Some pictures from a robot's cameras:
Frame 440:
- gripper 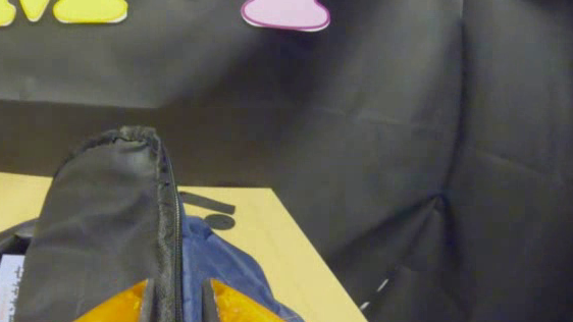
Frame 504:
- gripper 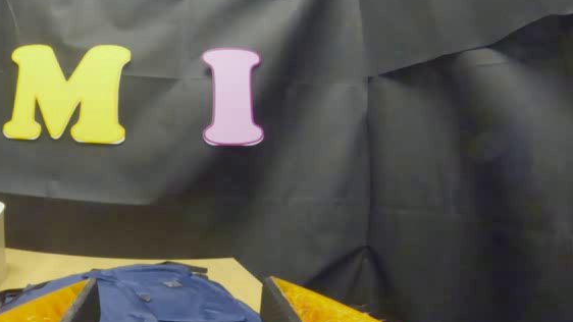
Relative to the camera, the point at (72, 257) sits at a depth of 72 cm.
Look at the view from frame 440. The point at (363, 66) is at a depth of 64 cm.
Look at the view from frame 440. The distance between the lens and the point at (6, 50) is 44 cm.
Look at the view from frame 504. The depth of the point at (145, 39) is 82 cm.
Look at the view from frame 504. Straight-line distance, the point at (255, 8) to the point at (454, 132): 68 cm.
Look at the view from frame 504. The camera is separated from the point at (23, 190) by 66 cm.
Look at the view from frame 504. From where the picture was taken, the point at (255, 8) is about 93 cm away.
